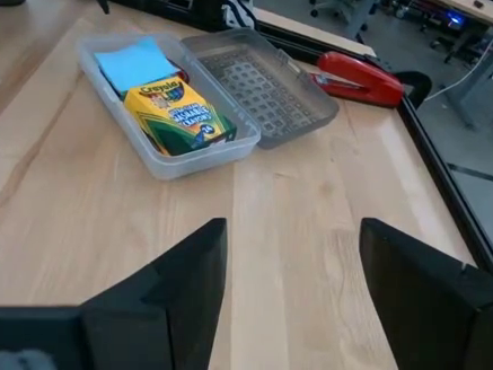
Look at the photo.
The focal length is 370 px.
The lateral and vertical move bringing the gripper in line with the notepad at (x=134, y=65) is 15.5 centimetres left and 1.9 centimetres up.
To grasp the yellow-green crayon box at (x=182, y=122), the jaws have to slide left.
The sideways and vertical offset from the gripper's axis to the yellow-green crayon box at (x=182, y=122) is 8.6 centimetres left and 2.9 centimetres down.
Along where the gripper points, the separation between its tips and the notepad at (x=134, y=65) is 34.4 centimetres.
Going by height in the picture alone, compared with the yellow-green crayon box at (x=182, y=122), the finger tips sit lower.
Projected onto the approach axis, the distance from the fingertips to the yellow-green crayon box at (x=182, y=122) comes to 26.2 centimetres.
